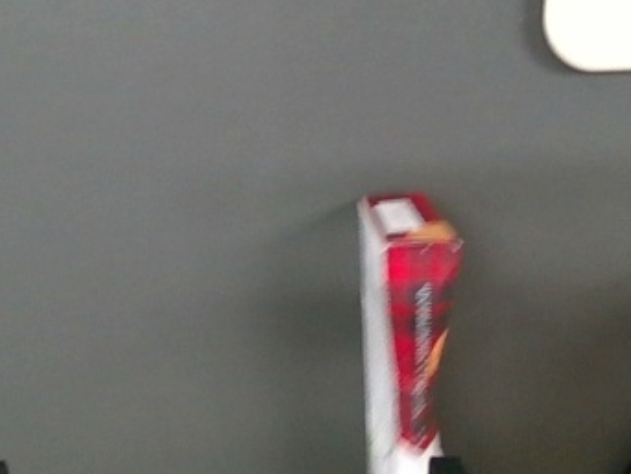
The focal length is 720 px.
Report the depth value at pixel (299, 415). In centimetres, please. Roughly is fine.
52 centimetres

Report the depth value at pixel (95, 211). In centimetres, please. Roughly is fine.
46 centimetres

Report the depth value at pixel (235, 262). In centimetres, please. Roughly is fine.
48 centimetres

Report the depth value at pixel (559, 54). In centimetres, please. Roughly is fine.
46 centimetres

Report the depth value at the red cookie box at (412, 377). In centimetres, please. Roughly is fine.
39 centimetres

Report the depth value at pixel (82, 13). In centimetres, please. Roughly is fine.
42 centimetres

